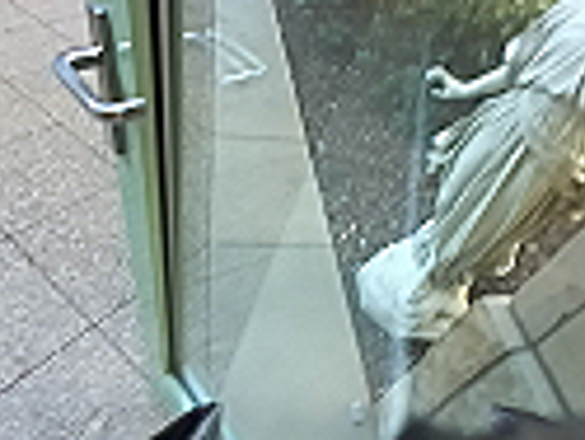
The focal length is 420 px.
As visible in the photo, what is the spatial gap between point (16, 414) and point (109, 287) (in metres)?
0.394

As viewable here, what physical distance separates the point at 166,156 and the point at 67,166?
1196mm

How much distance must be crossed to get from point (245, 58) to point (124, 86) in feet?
0.539

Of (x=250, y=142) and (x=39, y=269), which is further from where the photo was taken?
(x=39, y=269)

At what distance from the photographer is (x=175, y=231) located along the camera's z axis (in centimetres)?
70.3

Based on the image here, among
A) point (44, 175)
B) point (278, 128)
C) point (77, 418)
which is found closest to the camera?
point (278, 128)

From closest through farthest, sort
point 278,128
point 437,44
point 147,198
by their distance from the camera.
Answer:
point 437,44
point 278,128
point 147,198

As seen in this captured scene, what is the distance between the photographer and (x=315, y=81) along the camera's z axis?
402 millimetres

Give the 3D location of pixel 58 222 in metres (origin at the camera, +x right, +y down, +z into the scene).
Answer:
(-0.787, 0.008, 1.430)

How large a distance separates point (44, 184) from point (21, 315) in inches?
19.93

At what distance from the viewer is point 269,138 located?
472 mm

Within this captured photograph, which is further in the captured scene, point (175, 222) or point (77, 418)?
point (77, 418)

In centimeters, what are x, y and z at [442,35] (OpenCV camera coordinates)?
(11.6, -14.4, 32.5)

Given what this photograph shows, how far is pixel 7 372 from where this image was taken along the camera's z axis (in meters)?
1.132

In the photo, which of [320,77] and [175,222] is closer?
[320,77]

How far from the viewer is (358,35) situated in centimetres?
35.3

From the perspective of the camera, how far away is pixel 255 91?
1.459 feet

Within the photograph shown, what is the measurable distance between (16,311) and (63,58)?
978 mm

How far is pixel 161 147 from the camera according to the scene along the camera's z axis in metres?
0.566

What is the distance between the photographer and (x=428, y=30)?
1.069 feet

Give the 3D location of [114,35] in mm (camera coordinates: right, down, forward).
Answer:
(-190, -198, 453)

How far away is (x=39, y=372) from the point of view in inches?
45.17

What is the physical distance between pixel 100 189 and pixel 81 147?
0.731 ft
